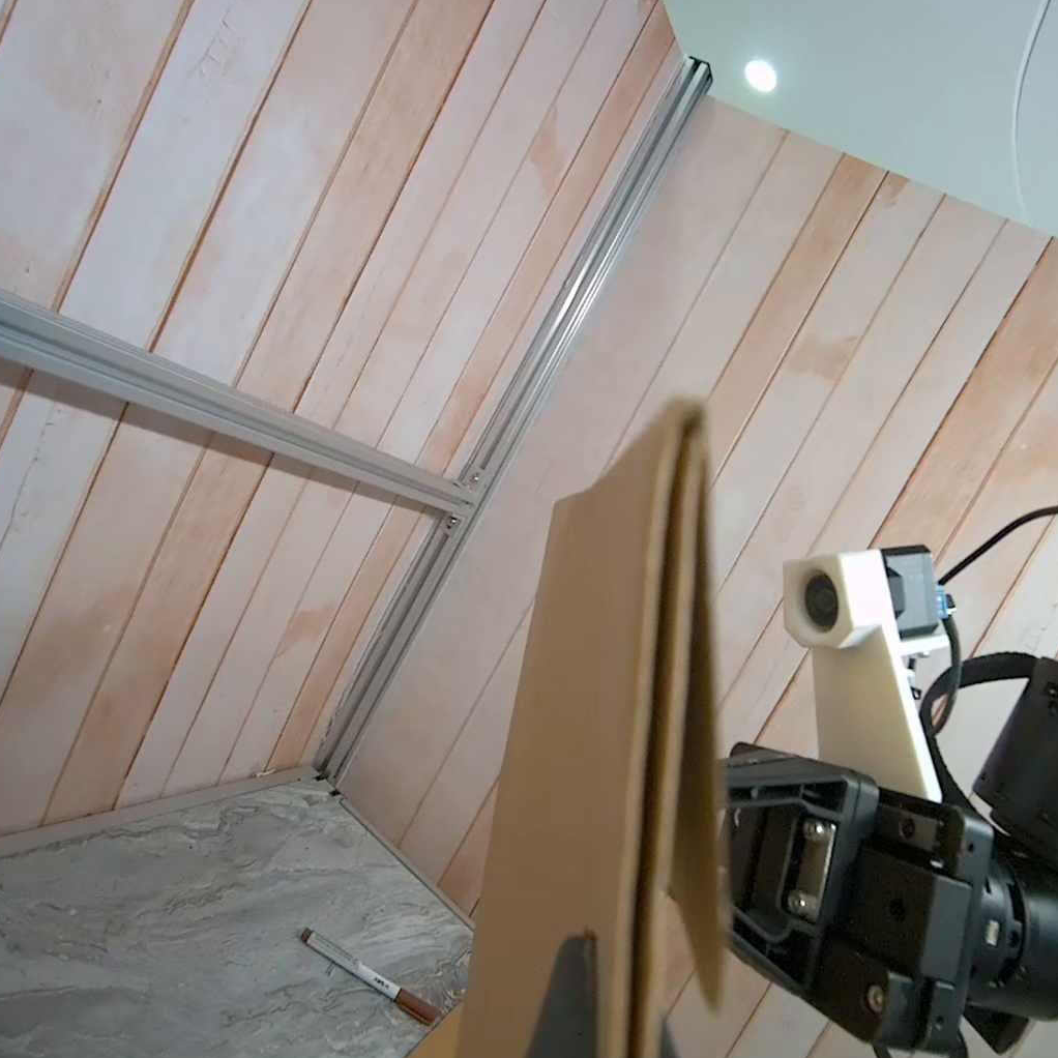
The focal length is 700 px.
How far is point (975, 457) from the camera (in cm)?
73.8
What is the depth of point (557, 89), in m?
0.710
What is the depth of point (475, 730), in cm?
86.5
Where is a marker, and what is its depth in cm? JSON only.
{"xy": [317, 941], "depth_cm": 62.1}
